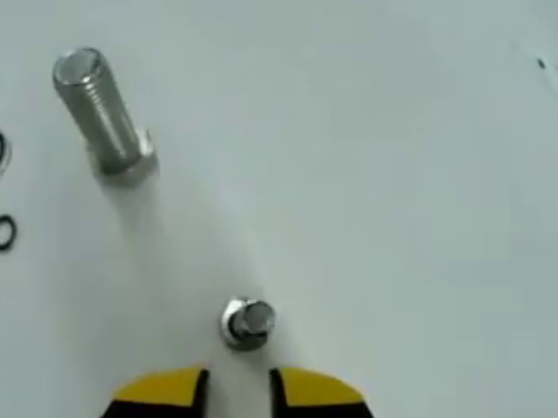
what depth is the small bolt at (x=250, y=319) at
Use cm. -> Roughly 12.9 centimeters.
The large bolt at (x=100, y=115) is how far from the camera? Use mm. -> Roughly 110 millimeters.
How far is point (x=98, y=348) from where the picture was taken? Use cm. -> Roughly 12.5 centimeters.
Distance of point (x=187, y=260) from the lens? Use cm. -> Roughly 14.3 centimeters.
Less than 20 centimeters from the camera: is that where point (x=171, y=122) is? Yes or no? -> Yes.
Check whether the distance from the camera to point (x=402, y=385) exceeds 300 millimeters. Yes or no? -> No.
